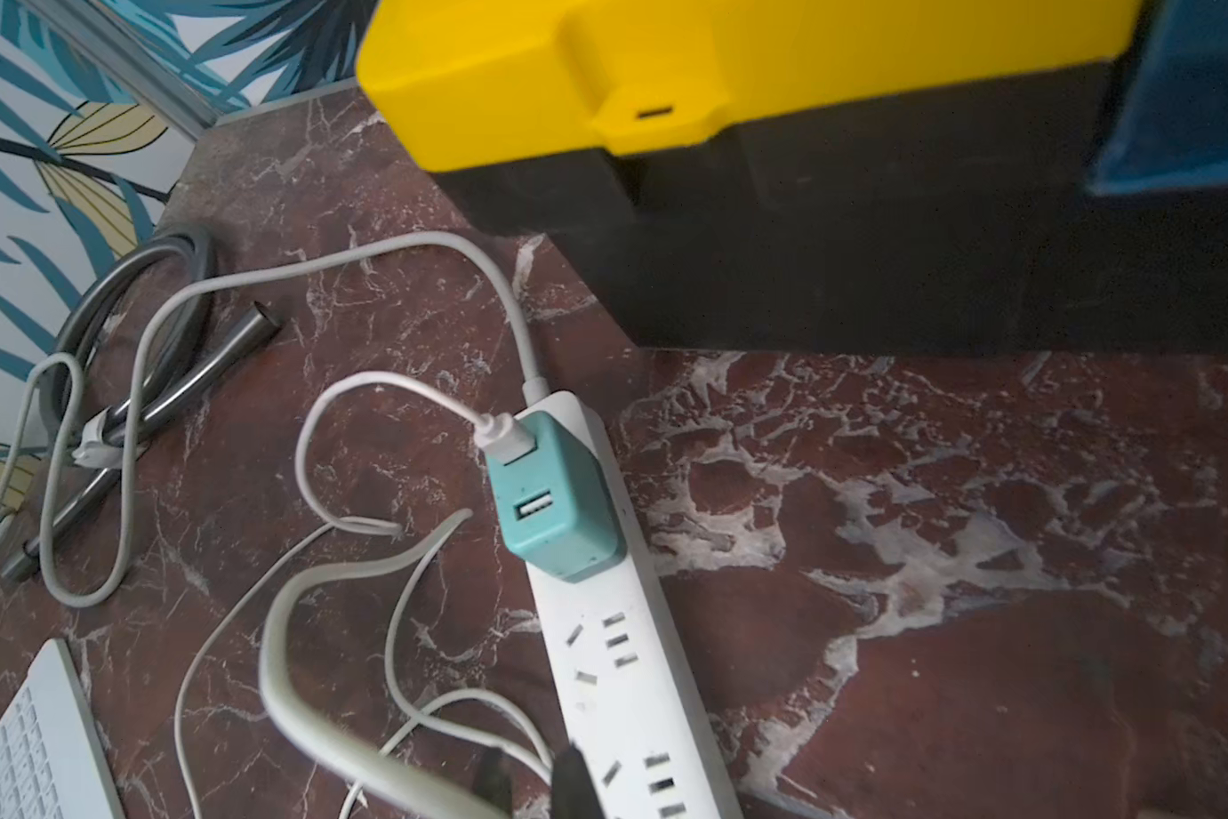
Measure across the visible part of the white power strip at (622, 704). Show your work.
Physical size ≈ 4.4 cm
Opposite edges: (565, 725), (692, 679)
Size in the image = √((692 − 565)² + (725 − 679)²) = 135 px
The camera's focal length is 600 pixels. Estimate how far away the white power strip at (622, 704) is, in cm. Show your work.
Distance = focal length × physical size ÷ size in the image = 600 × 4.4 ÷ 135 = 19.6 cm
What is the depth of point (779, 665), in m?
0.197
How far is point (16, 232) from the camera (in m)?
0.558
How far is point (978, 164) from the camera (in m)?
0.109
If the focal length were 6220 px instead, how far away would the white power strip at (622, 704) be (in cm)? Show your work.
Distance = focal length × physical size ÷ size in the image = 6220 × 4.4 ÷ 135 = 202.7 cm
